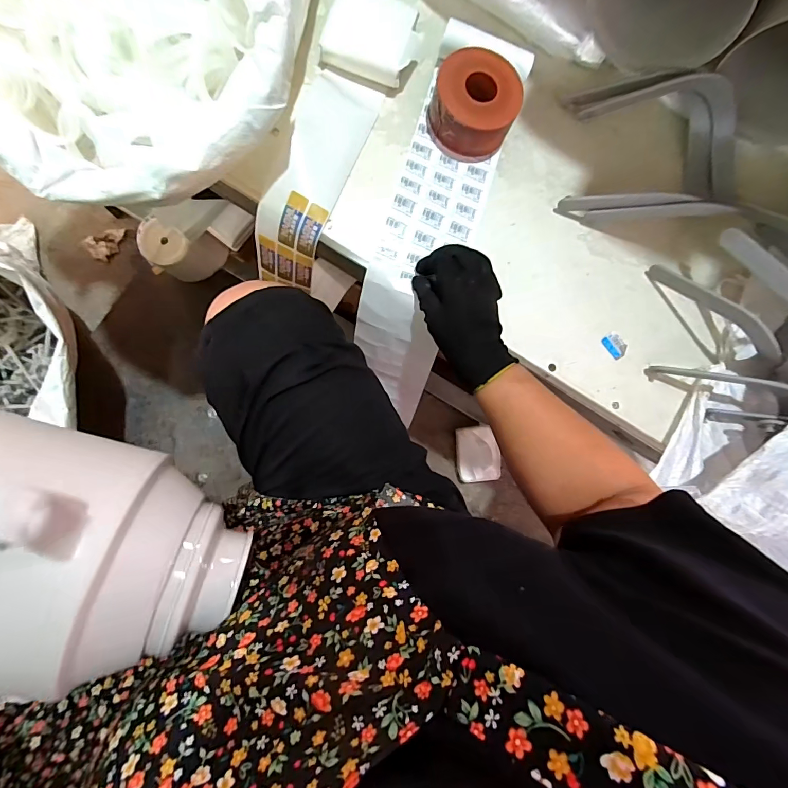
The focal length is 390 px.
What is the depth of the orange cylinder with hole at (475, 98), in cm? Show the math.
Endpoints: (473, 46), (473, 163)
Real size ≈ 13.5 cm
Size in pixels = 163 − 46 = 117 px
Distance = focal length × real size / size in pixels = 390 × 13.5 / 117 = 45.0 cm
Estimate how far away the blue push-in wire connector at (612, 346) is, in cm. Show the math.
Endpoints: (605, 335), (622, 357)
Real size ≈ 3.4 cm
Size in pixels = √((622 − 605)² + (357 − 335)²) = 28 px
Distance = focal length × real size / size in pixels = 390 × 3.4 / 28 = 47.4 cm
